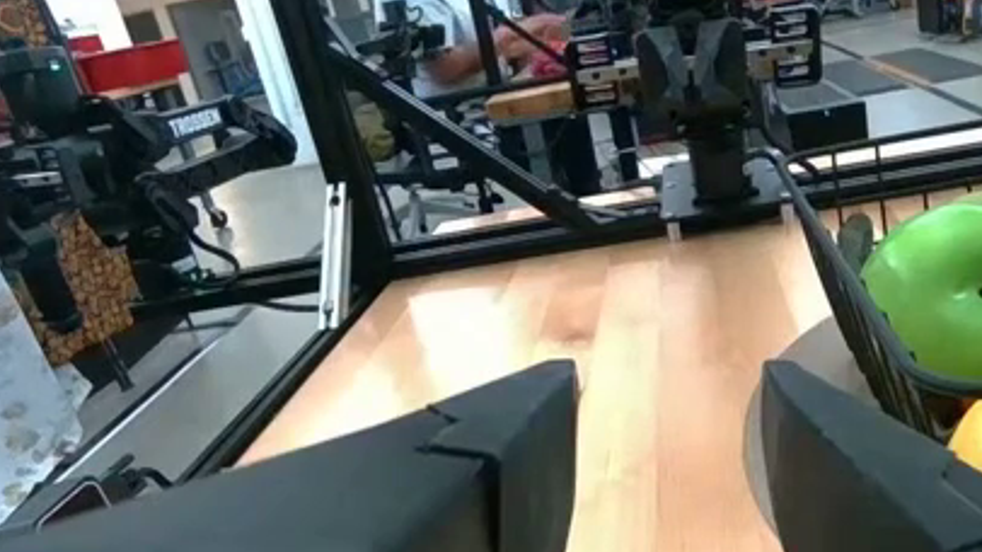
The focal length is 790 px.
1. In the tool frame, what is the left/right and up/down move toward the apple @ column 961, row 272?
right 0.137 meters, then down 0.062 meters
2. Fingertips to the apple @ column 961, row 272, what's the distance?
approx 0.256 meters
